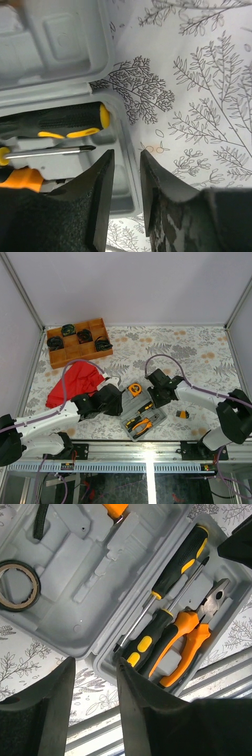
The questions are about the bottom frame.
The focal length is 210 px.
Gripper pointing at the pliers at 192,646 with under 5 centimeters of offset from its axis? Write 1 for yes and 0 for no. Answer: 0
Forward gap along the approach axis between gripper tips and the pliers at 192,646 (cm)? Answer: The pliers at 192,646: 6 centimeters.
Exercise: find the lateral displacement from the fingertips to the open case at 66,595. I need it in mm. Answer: About 29 millimeters to the left, I think.
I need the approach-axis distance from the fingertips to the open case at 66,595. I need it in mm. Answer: Something like 84 millimeters.
